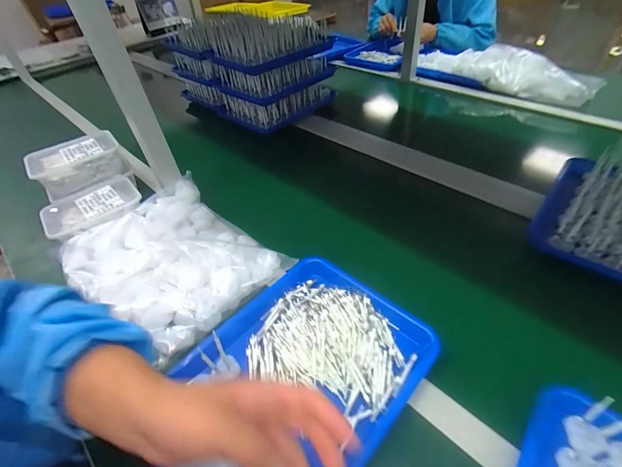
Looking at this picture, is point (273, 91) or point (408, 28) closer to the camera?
point (273, 91)

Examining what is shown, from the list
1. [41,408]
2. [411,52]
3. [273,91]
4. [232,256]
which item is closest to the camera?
[41,408]

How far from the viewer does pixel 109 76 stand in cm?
55.1

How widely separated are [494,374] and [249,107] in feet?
2.94

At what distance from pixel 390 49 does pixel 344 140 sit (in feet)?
2.50

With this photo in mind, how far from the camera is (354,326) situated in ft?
1.47

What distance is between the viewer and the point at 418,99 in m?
1.27

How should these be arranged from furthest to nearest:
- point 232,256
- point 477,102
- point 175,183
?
point 477,102
point 175,183
point 232,256

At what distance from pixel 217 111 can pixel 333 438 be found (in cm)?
98.1

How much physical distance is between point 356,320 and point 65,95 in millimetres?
1633

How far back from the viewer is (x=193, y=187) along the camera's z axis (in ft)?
2.23

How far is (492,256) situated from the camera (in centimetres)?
67.3

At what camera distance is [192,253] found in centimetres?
51.0

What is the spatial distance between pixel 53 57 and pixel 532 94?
5.994 ft

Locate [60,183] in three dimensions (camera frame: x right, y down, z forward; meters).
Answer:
(-0.494, -0.100, 0.666)

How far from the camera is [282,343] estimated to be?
0.46 meters

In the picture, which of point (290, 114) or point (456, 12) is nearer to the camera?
point (290, 114)

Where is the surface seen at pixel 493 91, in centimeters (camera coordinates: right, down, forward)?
(57.5, -44.7, 100.7)

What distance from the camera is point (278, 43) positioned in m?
0.87

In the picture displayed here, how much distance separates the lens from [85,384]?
284mm

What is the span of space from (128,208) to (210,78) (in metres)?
0.57

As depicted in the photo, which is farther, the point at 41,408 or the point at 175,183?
the point at 175,183

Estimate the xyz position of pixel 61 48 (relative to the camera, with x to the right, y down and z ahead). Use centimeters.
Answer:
(-113.5, -84.4, 152.3)
